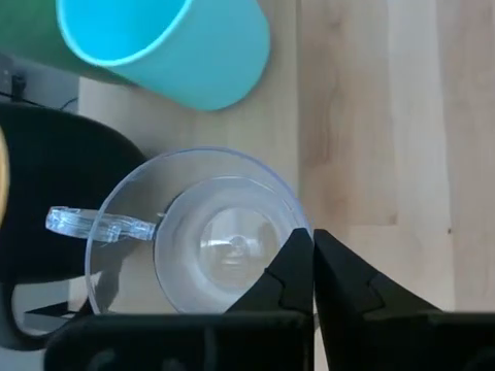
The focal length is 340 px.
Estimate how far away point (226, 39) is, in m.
0.17
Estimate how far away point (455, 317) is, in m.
0.04
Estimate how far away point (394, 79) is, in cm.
33.3
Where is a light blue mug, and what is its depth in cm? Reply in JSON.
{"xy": [186, 45], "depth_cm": 14.8}
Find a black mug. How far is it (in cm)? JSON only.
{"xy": [38, 159], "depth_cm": 16.0}
